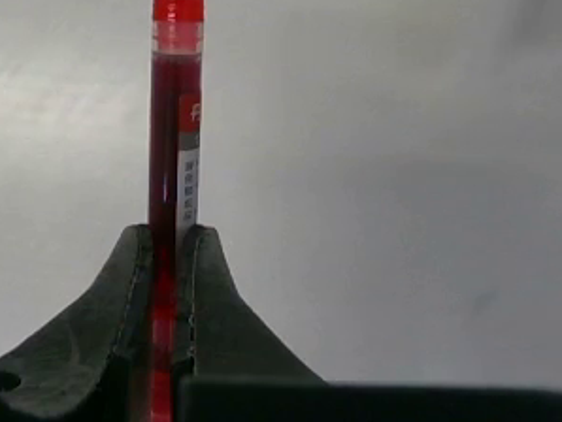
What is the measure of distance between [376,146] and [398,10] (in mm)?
47

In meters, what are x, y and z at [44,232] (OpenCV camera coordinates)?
(-0.085, 0.008, 0.261)

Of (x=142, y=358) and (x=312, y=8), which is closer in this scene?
(x=142, y=358)

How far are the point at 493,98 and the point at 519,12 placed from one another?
30 mm

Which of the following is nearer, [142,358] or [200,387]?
[200,387]

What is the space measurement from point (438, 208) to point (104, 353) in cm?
19.5

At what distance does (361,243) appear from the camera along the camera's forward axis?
265 millimetres

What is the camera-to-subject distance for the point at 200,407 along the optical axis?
0.034 metres

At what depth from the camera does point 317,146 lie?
0.259m

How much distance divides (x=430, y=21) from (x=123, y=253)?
0.550ft

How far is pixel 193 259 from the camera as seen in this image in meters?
0.121

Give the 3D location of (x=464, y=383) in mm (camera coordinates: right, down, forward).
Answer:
(63, 60, 272)

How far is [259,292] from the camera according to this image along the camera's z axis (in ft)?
0.874

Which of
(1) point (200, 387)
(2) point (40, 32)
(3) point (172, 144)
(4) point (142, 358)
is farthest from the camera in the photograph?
(2) point (40, 32)

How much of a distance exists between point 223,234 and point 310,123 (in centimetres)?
4.9

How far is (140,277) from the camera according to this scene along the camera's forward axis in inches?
4.40

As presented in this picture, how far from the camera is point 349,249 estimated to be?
26.5 cm

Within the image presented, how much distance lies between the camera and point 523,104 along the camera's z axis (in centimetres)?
25.9

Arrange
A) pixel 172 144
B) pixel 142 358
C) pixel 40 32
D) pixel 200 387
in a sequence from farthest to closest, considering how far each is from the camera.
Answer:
pixel 40 32 > pixel 172 144 > pixel 142 358 > pixel 200 387

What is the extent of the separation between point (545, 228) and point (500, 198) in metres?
0.019

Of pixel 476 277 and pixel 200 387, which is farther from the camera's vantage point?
pixel 476 277

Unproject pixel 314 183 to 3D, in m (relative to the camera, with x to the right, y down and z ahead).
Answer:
(0.011, -0.010, 0.261)

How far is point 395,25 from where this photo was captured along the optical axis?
254mm
